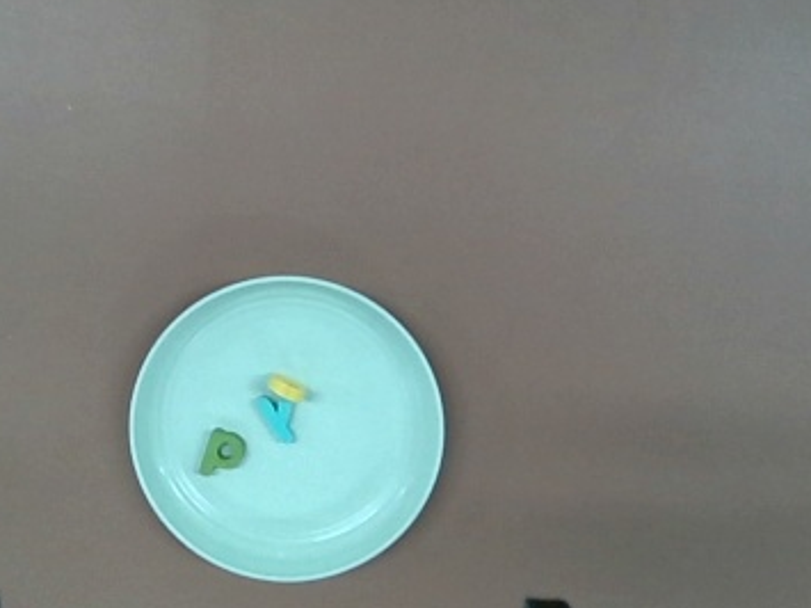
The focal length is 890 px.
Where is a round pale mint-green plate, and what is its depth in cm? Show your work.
Position in the image: (309, 508)
Edges: (131, 429), (444, 429)
Size in pixels = 444 − 131 = 313 px
Real size ≈ 19.8 cm
Depth = focal length × real size / size in pixels = 890 × 19.8 / 313 = 56.3 cm
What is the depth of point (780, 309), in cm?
56.4
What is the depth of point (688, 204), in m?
0.557
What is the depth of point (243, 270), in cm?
56.7
